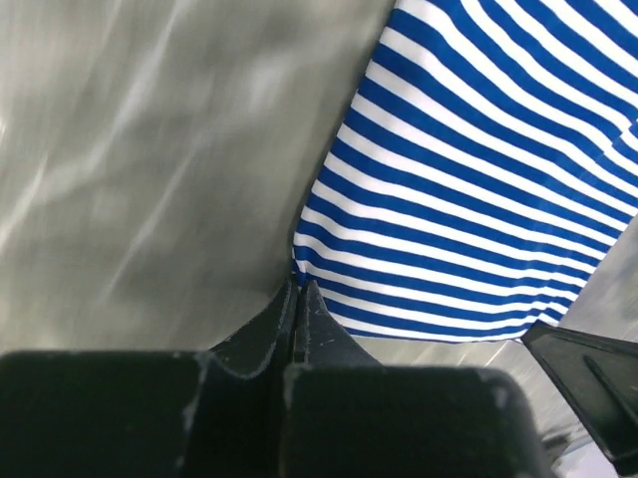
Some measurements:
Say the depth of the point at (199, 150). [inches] 4.4 inches.
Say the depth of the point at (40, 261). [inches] 4.2 inches.
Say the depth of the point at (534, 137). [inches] 6.5 inches.
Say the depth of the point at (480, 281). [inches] 7.8 inches.
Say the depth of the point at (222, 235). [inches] 5.1 inches.
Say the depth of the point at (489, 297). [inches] 8.1 inches.
